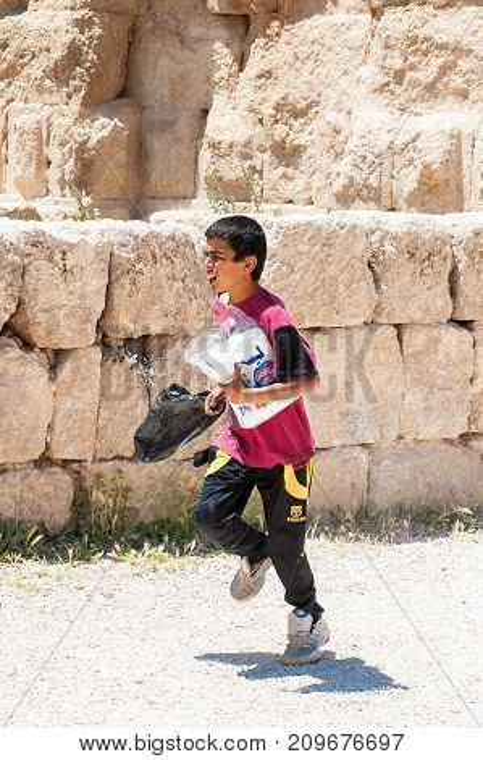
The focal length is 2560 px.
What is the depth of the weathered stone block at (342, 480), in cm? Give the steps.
Opposite edges: (345, 447), (345, 515)
True span ≈ 34.3 cm
Span in the image = 515 − 447 = 68 px
Depth = focal length × true span / span in the image = 2560 × 34.3 / 68 = 1291.3 cm
